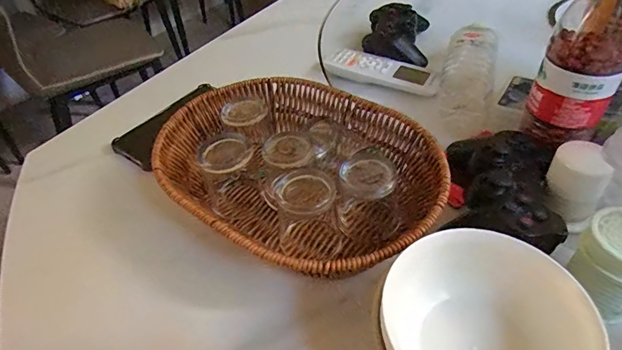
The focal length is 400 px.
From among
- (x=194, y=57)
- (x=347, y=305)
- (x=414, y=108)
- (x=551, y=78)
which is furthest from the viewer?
(x=194, y=57)

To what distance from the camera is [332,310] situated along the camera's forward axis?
1.047 ft

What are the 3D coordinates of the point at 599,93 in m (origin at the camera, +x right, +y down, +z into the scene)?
(0.245, -0.069, 0.345)

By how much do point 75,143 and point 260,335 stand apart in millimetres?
369

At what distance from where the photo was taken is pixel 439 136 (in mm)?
455

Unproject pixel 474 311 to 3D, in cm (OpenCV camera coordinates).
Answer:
(10.4, 8.7, 25.8)

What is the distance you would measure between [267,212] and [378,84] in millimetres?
262

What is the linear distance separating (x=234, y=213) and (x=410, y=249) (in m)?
0.191

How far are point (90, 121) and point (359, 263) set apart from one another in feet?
1.452

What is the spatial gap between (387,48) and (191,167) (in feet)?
1.078

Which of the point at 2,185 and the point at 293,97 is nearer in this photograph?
the point at 293,97

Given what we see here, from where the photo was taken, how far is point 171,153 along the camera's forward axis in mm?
393

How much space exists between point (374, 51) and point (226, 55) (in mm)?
257

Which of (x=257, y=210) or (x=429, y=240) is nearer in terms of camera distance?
(x=429, y=240)

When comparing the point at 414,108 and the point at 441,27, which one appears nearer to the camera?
the point at 414,108

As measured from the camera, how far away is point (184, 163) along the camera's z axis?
41.0 centimetres

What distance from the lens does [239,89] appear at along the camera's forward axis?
0.452 metres

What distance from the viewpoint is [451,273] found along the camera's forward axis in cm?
26.3

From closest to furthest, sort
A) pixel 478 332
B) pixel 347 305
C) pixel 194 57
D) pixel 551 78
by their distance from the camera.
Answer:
pixel 478 332
pixel 347 305
pixel 551 78
pixel 194 57

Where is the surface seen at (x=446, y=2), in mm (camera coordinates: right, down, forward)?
(260, -331, 774)

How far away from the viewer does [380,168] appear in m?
0.328

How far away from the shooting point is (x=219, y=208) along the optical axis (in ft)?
1.295

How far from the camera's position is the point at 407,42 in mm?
570
